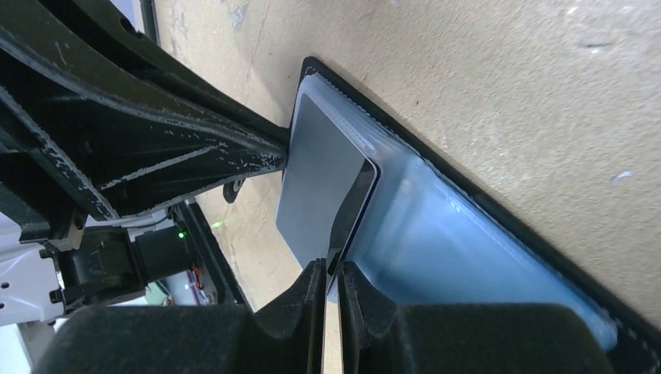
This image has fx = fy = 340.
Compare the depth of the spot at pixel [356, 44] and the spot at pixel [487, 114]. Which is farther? the spot at pixel [356, 44]
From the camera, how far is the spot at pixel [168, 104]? 12.4 centimeters
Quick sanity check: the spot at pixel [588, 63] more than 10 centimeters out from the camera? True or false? false
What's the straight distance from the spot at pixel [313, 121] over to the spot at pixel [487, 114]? 7.2 centimeters
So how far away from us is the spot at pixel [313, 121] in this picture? 14.5 centimeters
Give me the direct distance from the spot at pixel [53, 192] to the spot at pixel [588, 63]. 17.7 centimeters
